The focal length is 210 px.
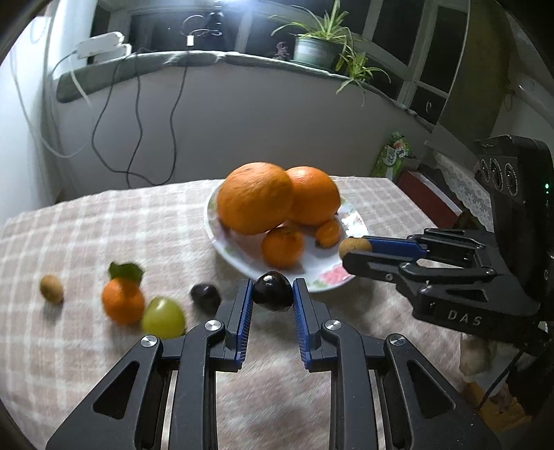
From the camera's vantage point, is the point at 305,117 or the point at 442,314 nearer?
the point at 442,314

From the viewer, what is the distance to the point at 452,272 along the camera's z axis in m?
0.087

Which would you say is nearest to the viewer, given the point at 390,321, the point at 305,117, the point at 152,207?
the point at 390,321

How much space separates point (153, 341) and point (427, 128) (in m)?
1.260

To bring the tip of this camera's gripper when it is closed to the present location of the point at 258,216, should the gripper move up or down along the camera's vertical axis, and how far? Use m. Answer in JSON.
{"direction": "up", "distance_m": 0.046}

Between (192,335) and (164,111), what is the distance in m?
0.507

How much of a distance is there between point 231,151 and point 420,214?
507 millimetres

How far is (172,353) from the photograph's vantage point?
64mm

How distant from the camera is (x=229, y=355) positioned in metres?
0.068

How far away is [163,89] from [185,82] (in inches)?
2.12

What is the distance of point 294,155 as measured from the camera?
0.663 meters

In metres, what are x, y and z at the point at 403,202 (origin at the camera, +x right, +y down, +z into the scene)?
(0.272, -0.058, 0.382)

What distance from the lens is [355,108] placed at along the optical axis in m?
0.603

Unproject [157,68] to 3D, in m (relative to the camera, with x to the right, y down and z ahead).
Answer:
(-0.253, -0.356, 0.313)

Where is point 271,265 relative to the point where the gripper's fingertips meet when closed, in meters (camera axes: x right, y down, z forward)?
(-0.001, -0.003, 0.059)

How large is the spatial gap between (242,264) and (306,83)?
1.835ft

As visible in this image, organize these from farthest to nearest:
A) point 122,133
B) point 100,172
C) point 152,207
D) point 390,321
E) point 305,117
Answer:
point 305,117
point 100,172
point 122,133
point 152,207
point 390,321

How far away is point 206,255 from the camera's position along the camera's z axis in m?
0.201

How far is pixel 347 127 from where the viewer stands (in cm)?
65.3

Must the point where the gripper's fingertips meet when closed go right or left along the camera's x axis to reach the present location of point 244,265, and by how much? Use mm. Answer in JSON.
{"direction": "left", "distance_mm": 22}

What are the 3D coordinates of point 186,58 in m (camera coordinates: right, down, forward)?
(-0.193, -0.382, 0.329)

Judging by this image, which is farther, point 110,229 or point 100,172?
point 100,172

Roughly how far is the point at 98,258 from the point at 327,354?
0.724 ft

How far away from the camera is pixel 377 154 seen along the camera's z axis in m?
0.814

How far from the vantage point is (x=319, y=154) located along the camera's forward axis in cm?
69.9

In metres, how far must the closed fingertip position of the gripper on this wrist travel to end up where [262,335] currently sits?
0.056
